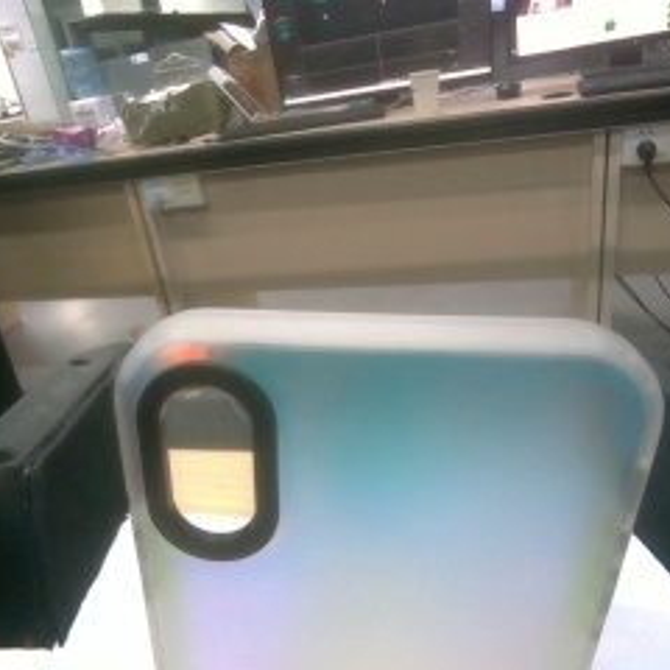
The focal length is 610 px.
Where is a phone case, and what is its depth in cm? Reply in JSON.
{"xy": [392, 503], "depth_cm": 8.3}
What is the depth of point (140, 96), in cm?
168.1
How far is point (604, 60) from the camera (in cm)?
162.0
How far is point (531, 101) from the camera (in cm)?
136.2
